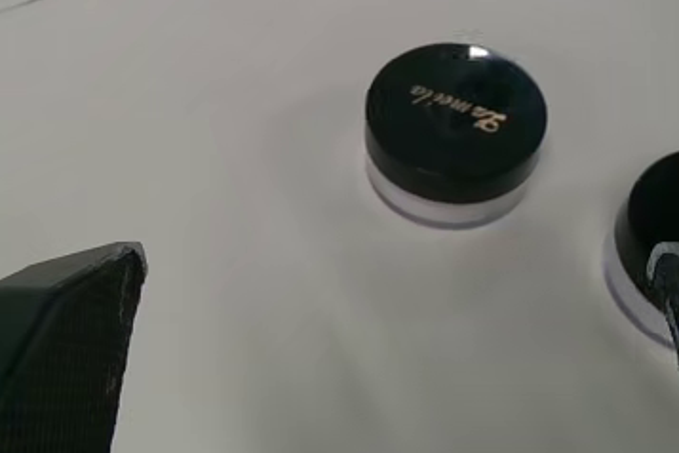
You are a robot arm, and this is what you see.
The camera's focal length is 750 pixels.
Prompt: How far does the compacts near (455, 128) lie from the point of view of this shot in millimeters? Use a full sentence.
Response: The z-distance from the camera to the compacts near (455, 128) is 217 mm.

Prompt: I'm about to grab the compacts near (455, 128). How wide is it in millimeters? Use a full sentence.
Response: The real-world width of the compacts near (455, 128) is close to 52 mm.

